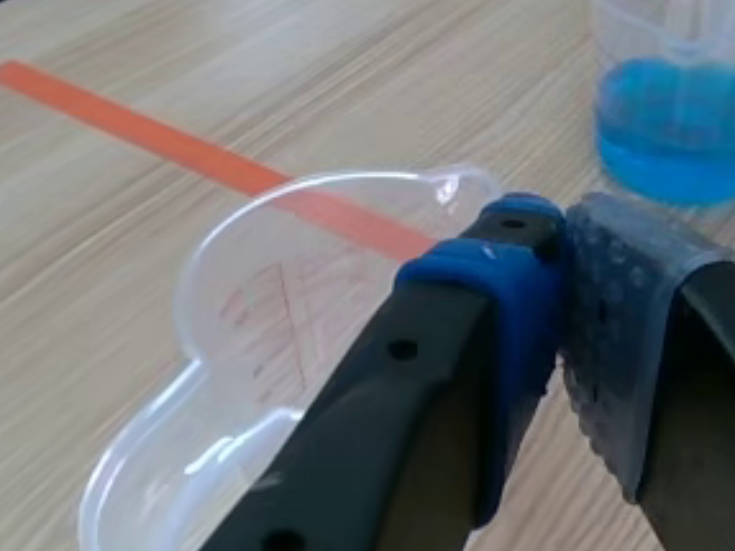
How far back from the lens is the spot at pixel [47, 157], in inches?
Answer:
About 18 in.
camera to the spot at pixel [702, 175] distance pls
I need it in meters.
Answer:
About 0.40 m.
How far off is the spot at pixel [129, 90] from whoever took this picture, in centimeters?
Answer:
About 51 cm.
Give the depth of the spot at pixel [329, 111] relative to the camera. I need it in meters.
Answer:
About 0.49 m.
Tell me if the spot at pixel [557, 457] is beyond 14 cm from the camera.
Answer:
Yes.
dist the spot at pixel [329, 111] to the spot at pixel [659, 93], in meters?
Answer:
About 0.17 m.
